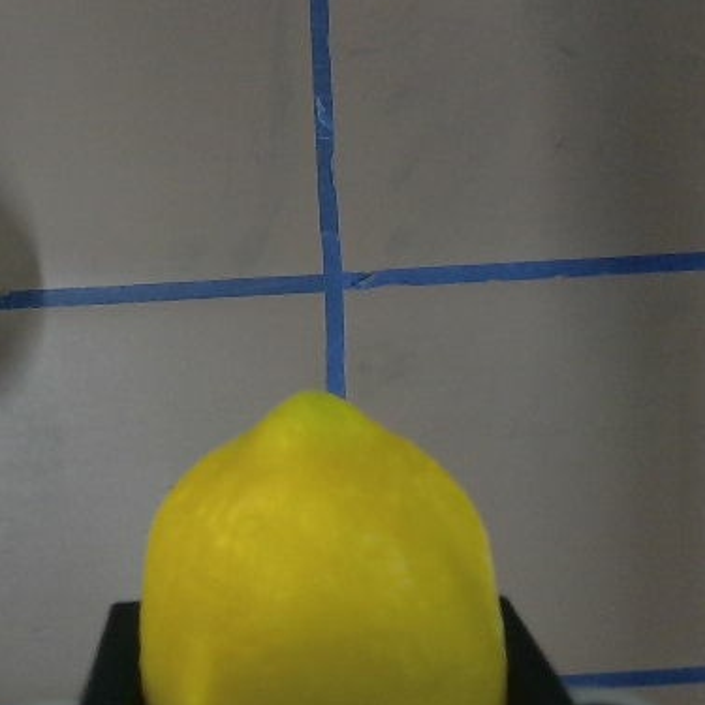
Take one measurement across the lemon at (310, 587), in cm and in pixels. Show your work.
Real span ≈ 5.5 cm
Edges: (143, 587), (495, 587)
Span in the image = 495 - 143 = 352 px
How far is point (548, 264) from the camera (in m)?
0.47
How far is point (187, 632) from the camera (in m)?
0.13
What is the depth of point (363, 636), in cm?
12.2
